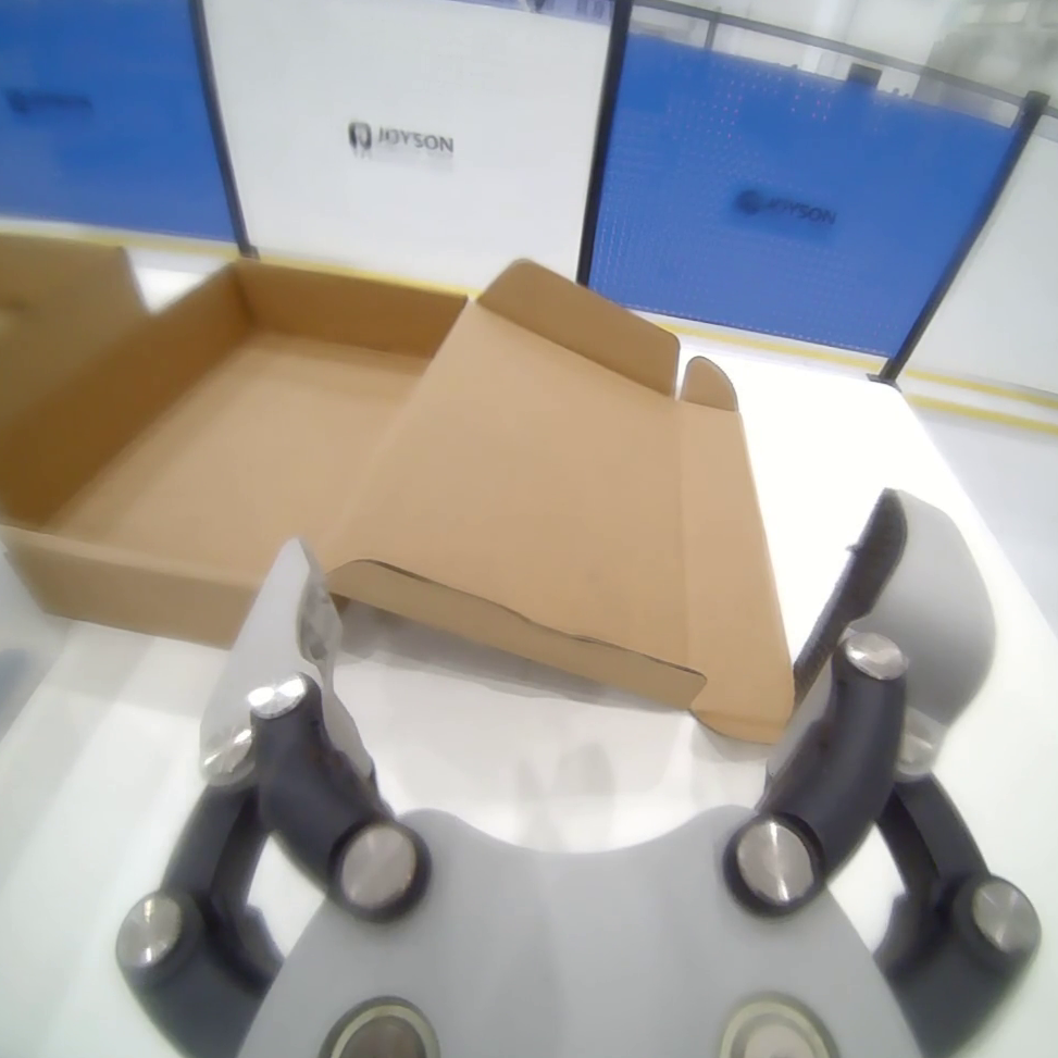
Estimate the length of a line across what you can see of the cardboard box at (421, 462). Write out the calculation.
Actual size: about 48.5 cm
Edge pixels: (49, 396), (760, 522)
Apparent size = sqrt((760 - 49)^2 + (522 - 396)^2) = 722 px
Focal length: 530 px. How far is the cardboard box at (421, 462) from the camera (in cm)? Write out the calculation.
Distance = focal length * actual size / apparent size = 530 * 48.5 / 722 = 35.6 cm
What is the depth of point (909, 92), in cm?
173.4
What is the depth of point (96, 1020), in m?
0.167
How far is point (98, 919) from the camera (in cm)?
18.9
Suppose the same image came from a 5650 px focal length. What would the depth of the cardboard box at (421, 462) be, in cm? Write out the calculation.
Distance = focal length * actual size / apparent size = 5650 * 48.5 / 722 = 379.5 cm
